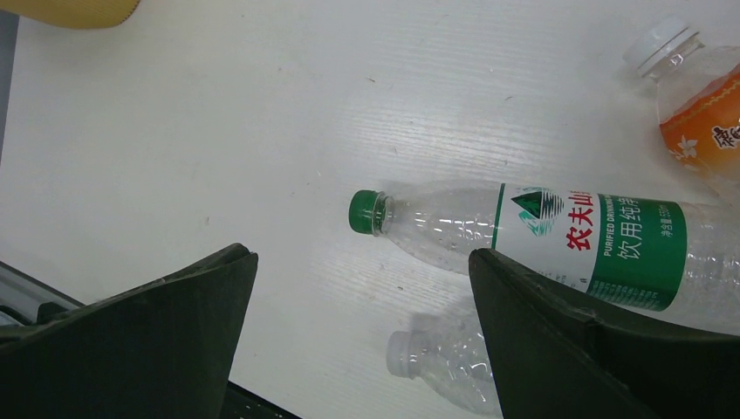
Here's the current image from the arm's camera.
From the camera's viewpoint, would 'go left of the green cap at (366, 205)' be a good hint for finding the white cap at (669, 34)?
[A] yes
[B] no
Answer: B
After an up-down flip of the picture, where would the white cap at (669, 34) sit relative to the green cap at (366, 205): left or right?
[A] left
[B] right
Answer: B
